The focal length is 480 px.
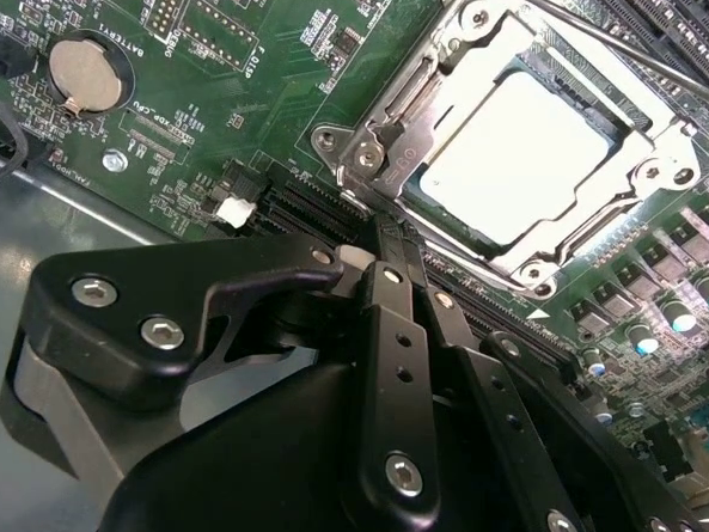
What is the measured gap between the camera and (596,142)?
132 millimetres

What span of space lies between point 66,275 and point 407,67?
0.097m

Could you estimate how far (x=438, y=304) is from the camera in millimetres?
120

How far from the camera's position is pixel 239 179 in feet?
0.440

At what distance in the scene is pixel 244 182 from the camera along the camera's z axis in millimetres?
134

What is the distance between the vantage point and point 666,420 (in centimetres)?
20.9

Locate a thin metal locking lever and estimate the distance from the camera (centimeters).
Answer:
(643, 53), 12.3 centimeters

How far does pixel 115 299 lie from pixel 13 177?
108 millimetres

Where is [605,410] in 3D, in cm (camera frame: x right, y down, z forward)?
(10.6, 6.1, 19.8)

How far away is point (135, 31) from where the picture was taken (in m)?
0.130

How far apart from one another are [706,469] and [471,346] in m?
0.164

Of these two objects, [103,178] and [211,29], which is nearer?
[211,29]

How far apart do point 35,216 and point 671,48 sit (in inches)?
7.46

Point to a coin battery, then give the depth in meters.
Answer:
(84,73), 0.131 meters

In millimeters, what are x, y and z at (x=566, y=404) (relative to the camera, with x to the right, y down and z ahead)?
(45, 30, 101)

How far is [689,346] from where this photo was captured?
0.600 ft

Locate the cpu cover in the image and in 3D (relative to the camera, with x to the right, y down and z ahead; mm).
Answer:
(419, 110), at (18, -43, 131)

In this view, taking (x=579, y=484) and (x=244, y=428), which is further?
(x=579, y=484)

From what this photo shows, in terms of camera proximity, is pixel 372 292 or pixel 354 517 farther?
pixel 372 292

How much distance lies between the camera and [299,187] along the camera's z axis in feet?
0.506
